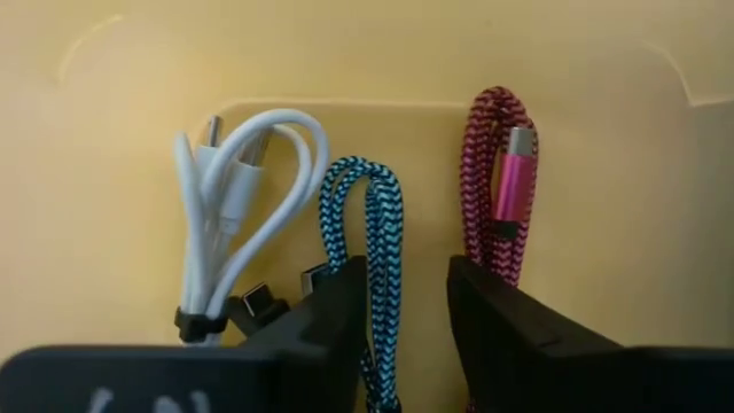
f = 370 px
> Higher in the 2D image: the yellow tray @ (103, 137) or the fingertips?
the yellow tray @ (103, 137)
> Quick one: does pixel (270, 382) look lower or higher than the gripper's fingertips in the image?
lower
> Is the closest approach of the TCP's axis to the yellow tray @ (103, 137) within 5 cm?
no
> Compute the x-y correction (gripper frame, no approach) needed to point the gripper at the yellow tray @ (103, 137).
left: 3.5 in and up: 1.5 in
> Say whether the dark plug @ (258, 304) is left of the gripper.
yes
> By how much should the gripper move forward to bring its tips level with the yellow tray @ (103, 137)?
0.6 in
